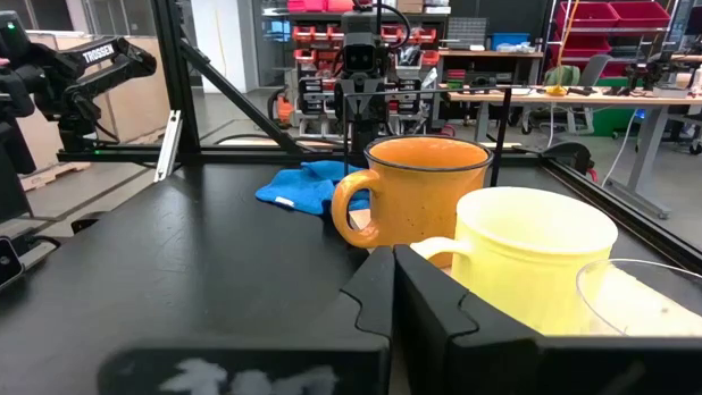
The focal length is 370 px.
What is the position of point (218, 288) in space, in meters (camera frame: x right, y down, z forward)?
(-0.132, 0.091, 0.367)

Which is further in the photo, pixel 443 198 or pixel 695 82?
pixel 695 82

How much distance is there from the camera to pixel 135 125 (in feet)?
11.219

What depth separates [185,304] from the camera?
345 millimetres

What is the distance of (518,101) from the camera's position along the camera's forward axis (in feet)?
6.831

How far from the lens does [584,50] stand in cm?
351.0

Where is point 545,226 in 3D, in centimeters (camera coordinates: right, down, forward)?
(11.8, 1.8, 22.0)

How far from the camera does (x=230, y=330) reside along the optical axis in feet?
1.032

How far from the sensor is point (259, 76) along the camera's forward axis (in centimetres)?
498.8

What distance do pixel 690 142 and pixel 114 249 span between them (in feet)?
15.467

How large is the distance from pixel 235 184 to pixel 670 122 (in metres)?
4.540

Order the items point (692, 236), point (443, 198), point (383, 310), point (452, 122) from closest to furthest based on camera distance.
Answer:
point (383, 310) < point (443, 198) < point (692, 236) < point (452, 122)

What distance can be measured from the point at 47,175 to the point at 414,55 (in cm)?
271.4

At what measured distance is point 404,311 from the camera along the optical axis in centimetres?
8.4

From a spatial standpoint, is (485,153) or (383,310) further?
(485,153)

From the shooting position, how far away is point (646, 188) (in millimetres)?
2609

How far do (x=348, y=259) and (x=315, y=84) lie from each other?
6.303 feet

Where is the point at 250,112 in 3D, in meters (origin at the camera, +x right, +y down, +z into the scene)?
(-0.196, -0.165, 0.715)

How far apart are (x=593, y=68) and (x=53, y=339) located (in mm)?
3725

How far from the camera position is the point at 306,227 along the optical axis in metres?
0.485

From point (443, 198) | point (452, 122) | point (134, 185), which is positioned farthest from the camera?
point (452, 122)

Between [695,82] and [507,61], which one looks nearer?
[695,82]

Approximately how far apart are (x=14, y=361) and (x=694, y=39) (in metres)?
4.743
